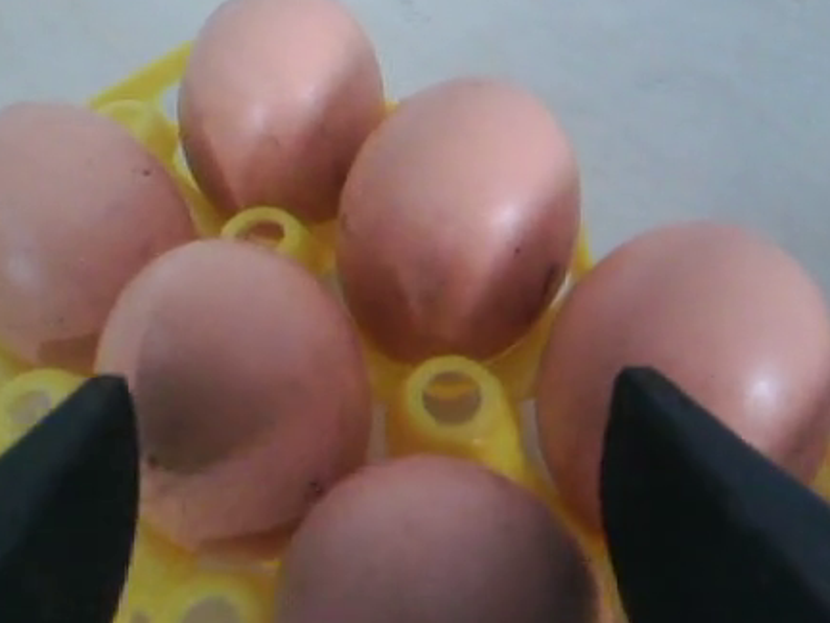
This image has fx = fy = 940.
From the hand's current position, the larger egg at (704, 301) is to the right.
